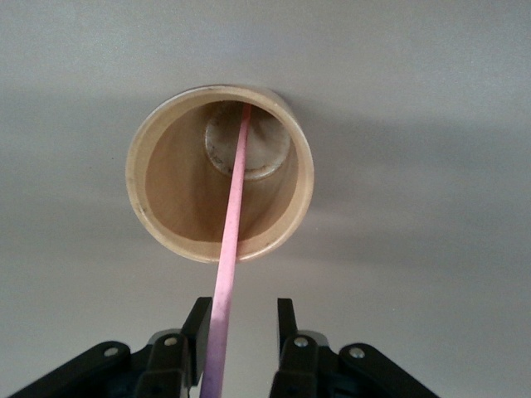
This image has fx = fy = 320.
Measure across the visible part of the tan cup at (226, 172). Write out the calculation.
Physical span ≈ 8.1 cm
Endpoints: (126, 179), (312, 167)
Apparent span = √((312 - 126)² + (179 - 167)²) = 186 px
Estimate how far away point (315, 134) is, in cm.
25.5
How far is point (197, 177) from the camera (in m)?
0.21
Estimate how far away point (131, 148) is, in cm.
13.5
